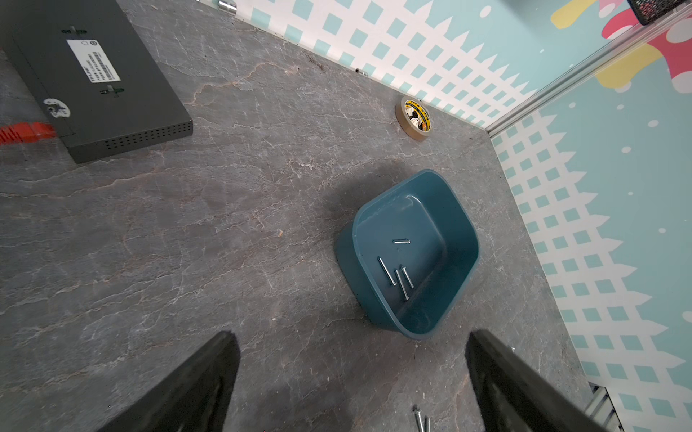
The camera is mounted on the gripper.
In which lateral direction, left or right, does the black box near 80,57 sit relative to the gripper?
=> left
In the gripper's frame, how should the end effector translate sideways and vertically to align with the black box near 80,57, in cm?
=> left: 24.5 centimeters, then up: 10.5 centimeters
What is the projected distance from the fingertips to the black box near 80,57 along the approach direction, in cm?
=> 19.2 centimeters
